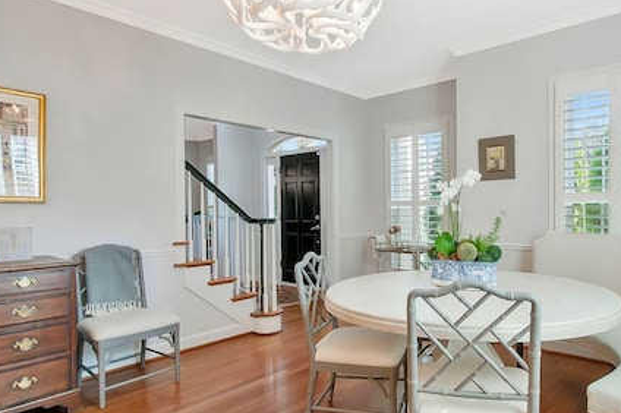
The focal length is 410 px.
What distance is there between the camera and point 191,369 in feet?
10.4

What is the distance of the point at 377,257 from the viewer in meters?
5.09

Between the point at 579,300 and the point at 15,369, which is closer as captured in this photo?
the point at 579,300

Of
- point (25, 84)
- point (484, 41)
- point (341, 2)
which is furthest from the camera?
point (484, 41)

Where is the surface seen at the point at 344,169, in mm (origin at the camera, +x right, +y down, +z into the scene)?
(453, -455, 5072)

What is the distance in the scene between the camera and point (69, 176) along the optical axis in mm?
3082

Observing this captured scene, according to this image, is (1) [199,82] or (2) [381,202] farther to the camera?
(2) [381,202]

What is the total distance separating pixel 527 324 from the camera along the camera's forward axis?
1.37 meters

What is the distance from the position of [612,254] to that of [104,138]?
3643 mm

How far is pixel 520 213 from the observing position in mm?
3345

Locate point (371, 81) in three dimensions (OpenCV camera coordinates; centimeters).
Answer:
(75, -149, 488)

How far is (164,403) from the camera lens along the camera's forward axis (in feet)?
8.68

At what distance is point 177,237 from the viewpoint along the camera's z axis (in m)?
3.60

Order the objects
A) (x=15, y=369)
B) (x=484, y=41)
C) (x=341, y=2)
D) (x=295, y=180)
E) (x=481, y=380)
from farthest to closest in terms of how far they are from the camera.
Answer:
(x=295, y=180) > (x=484, y=41) > (x=15, y=369) > (x=341, y=2) > (x=481, y=380)

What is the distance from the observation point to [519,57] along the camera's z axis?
3342mm

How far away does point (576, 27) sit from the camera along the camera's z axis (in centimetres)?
302

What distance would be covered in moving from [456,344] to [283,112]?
9.95ft

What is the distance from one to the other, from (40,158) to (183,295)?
141 cm

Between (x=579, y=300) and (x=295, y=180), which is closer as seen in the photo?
(x=579, y=300)

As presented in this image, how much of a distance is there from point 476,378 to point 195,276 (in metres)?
2.66

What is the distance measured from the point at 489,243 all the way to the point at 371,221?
3.32m

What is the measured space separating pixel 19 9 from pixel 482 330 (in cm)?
334

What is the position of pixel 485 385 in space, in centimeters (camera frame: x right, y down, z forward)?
(67, 68, 148)
